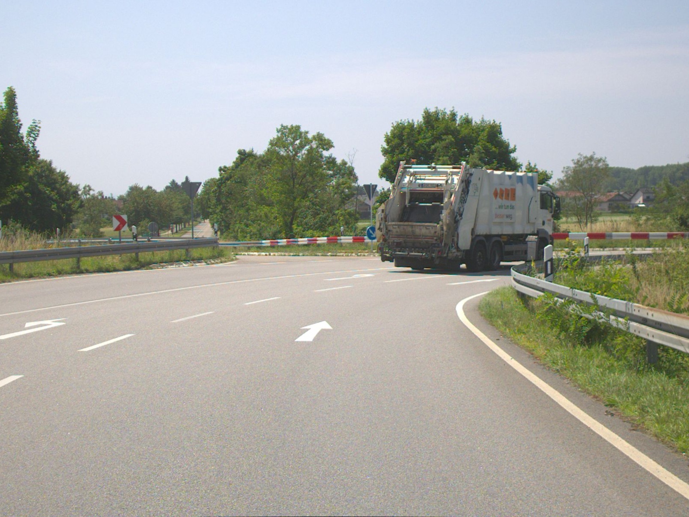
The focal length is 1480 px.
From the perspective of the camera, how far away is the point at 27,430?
11.1 metres

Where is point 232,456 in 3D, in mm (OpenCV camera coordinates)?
(-742, 1309, 9803)

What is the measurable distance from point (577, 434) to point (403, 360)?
5978 mm

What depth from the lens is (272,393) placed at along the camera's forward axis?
13588 mm

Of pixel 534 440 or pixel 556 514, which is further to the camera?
pixel 534 440

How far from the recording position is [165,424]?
11.4m

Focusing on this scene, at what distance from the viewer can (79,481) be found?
29.1 ft

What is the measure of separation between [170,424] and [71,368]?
175 inches

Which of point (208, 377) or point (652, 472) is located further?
point (208, 377)

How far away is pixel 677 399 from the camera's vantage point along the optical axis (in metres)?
12.4

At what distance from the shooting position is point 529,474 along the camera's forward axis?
9324 mm

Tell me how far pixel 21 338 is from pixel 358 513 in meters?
12.8

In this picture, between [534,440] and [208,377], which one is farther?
[208,377]

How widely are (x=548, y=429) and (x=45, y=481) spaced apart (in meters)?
4.27

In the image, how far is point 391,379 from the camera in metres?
15.0

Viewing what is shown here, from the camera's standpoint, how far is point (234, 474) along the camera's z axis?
9.11 meters

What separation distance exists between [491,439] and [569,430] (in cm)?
79

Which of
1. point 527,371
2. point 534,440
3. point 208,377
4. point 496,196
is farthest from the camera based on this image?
point 496,196

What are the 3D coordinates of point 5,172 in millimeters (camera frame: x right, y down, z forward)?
(-12652, -3159, 54810)

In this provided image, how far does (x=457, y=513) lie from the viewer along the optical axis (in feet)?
26.1

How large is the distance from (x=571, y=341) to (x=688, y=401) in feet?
21.2

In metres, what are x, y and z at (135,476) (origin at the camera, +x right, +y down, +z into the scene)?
(-1.28, 1.33, 9.05)

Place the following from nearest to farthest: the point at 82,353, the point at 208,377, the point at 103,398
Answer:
the point at 103,398, the point at 208,377, the point at 82,353
